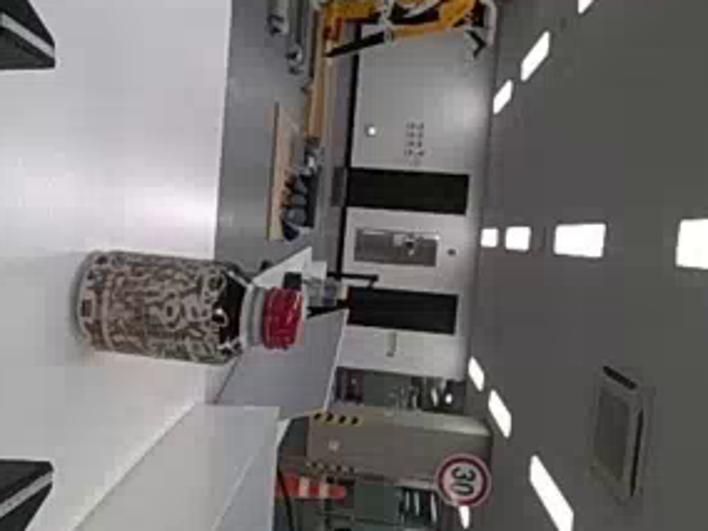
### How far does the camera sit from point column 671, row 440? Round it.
From where the picture was taken, point column 671, row 440 is about 11 ft away.

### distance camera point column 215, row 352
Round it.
The camera depth at point column 215, row 352 is 1 ft.

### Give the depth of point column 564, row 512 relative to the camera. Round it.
The distance between the lens and point column 564, row 512 is 15 ft.

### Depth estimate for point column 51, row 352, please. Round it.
From the viewpoint of this photo, point column 51, row 352 is 1 ft away.

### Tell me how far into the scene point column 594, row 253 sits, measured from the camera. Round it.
The depth of point column 594, row 253 is 16 ft.

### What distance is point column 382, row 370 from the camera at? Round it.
Point column 382, row 370 lies at roughly 32 ft from the camera.

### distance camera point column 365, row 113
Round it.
From where the picture was taken, point column 365, row 113 is about 31 ft away.

